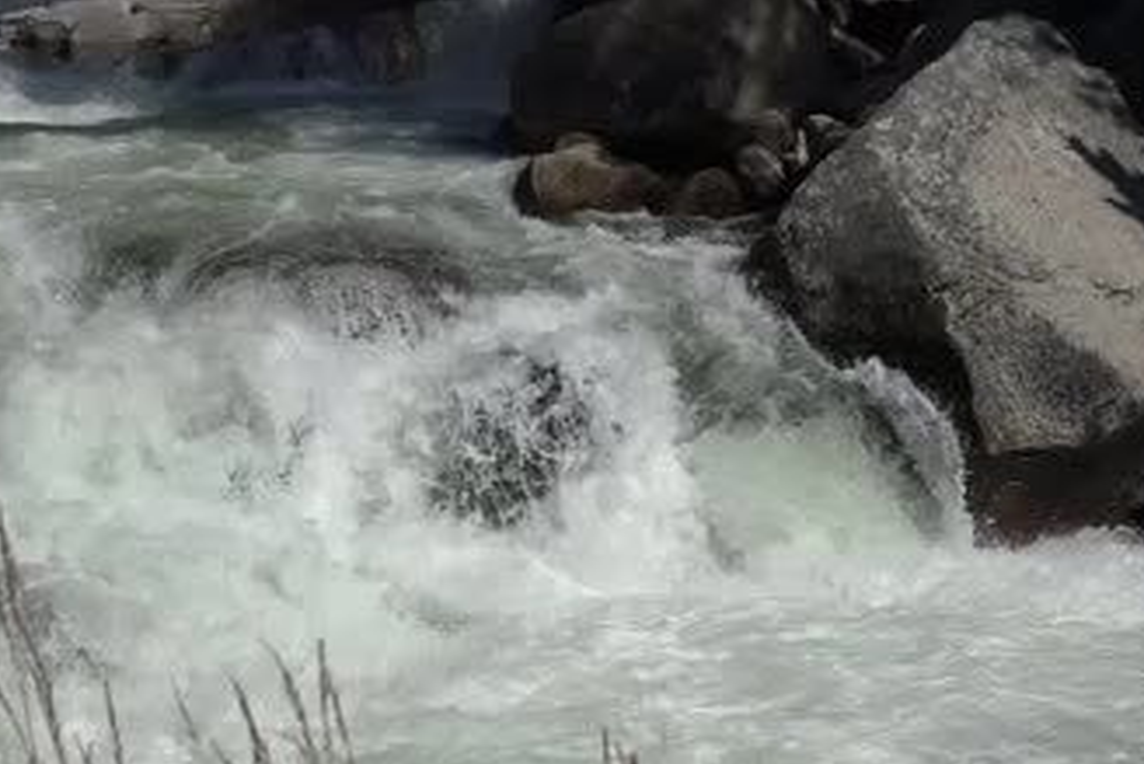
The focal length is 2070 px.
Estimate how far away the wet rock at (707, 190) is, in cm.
821.9
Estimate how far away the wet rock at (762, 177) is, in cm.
828.9
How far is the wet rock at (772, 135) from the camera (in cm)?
846.1
